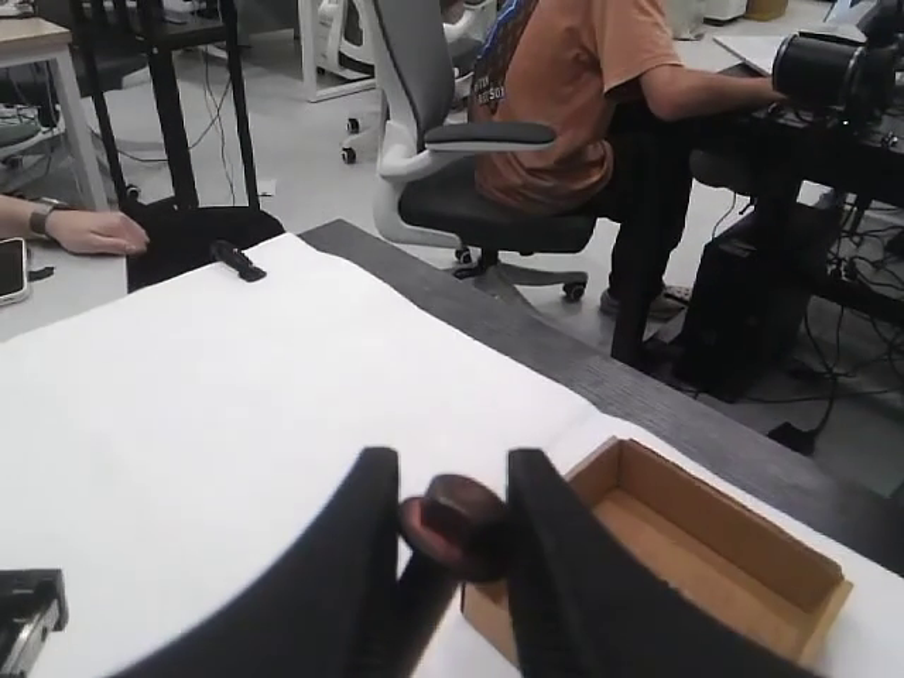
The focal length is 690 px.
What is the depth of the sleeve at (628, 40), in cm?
115.3
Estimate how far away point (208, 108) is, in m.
3.087
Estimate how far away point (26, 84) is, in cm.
213.1
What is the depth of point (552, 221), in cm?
153.1
